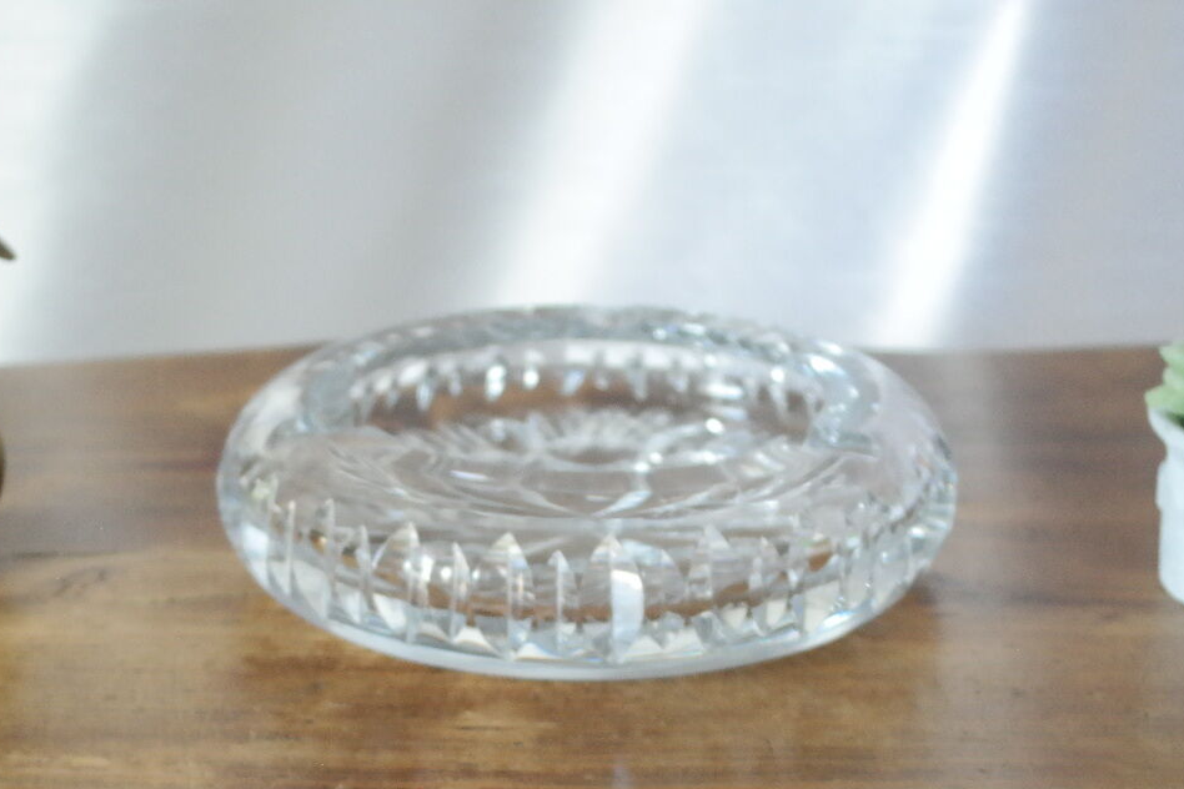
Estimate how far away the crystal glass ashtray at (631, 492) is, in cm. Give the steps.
Opposite edges: (216, 492), (956, 492)
Real size ≈ 19.5 cm
Size in pixels = 956 - 216 = 740 px
Focal length ≈ 2760 px
Distance = focal length * real size / size in pixels = 2760 * 19.5 / 740 = 72.7 cm
